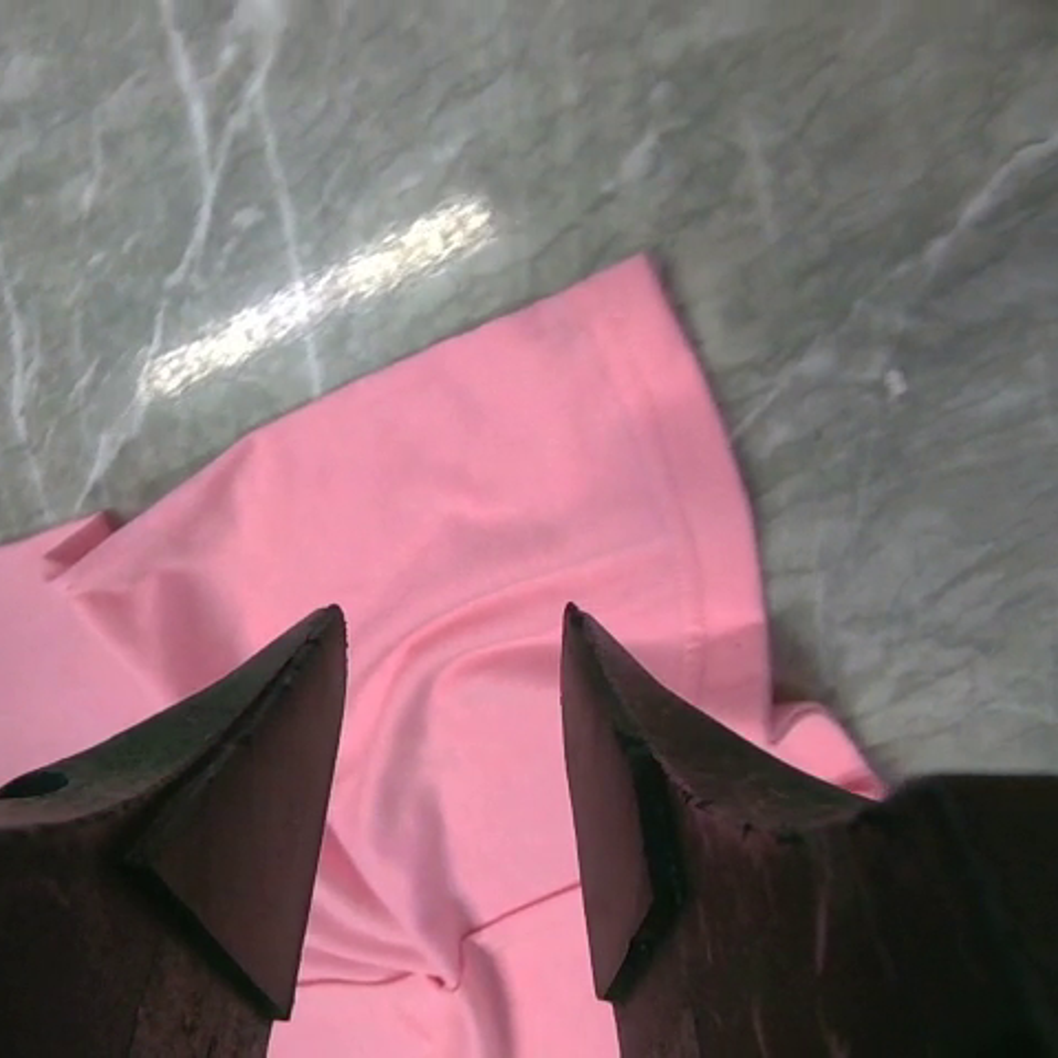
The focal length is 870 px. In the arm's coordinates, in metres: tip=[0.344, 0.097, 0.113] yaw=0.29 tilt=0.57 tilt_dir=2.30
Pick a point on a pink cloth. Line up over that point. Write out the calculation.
Pink cloth: at (530, 468)
Going straight down, the gripper lands at: (560, 464)
Offset right in the image ≈ -0.009 m
Offset up in the image ≈ -0.002 m
Image right, in the arm's axes = (cos(yaw), sin(yaw)) = (cos(0.29), sin(0.29)) = (0.958, 0.286)
Image up, in the arm's axes = (-sin(yaw), cos(yaw)) = (-0.286, 0.958)
Move = offset right * image right + offset up * image up = -0.009 * (0.958, 0.286) + (-0.002) * (-0.286, 0.958) = (-0.008, -0.004) m
Target = tip + move = (0.344, 0.097) + (-0.008, -0.004) = (0.336, 0.093) m
Length of the move = sqrt((-0.008)^2 + (-0.004)^2) = 0.009 m
Lined up to begin with (within 0.02 m)? 0.009 < 0.02, so yes
